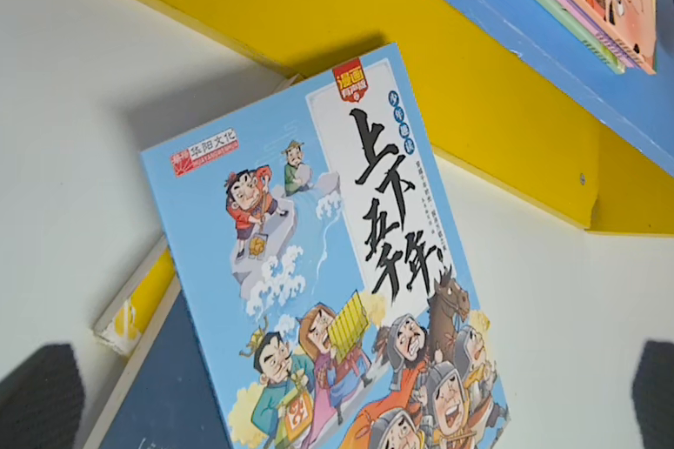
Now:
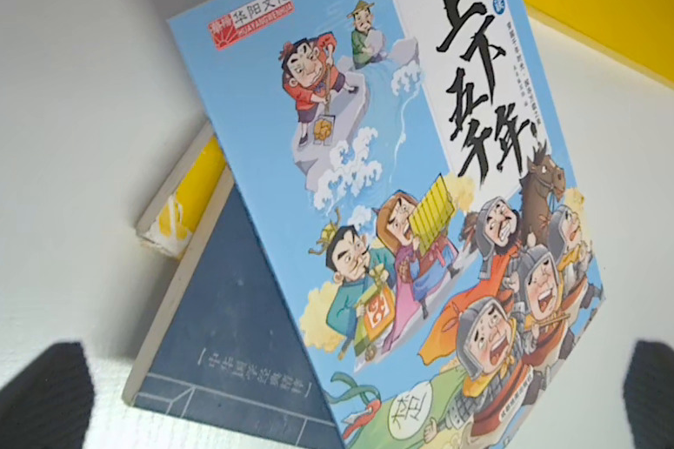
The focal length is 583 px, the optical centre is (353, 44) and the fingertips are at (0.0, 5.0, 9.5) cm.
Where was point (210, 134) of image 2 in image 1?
[164, 246]
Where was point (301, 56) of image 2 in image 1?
[242, 184]
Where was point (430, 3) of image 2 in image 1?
[350, 144]
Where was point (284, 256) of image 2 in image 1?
[218, 357]
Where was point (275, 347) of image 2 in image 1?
[205, 442]
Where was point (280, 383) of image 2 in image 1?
out of view
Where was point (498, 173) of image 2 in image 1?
[408, 292]
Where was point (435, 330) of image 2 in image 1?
[348, 436]
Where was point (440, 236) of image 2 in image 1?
[355, 347]
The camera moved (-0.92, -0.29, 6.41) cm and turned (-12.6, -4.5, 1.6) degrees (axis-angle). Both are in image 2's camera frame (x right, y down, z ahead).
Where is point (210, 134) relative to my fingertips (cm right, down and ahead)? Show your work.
In image 1: (164, 246)
Lens distortion: small, but non-square pixels can throw off triangulation
Depth ≈ 20.9 cm
Right of the camera ≈ -5.1 cm
Down from the camera ≈ 3.0 cm
Offset = (right, down, depth) − fingertips = (-5.1, 3.0, 20.9) − (0.0, 5.0, 9.5) = (-5.1, -2.0, 11.4) cm
Is that point where the fingertips would close? no
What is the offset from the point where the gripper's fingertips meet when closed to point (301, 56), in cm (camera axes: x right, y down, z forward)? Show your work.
In image 1: (242, 184)
Lens distortion: small
Corrected for the turn = (242, 184) rotated by (12.6, 4.5, -1.6) degrees = (293, 55)
Disparity in x = 293 − 301 = -8 px, too small to triangulate
Depth ≈ 21.1 cm
Right of the camera = (x − centre x) × depth / focal length = (301 − 353) × 21.1 / 583 = -1.9 cm
Down from the camera = (y − centre y) × depth / focal length = (56 − 44) × 21.1 / 583 = 0.4 cm
Offset = (right, down, depth) − fingertips = (-1.9, 0.4, 21.1) − (0.0, 5.0, 9.5) = (-1.9, -4.6, 11.6) cm
Is that point where the fingertips would close? no
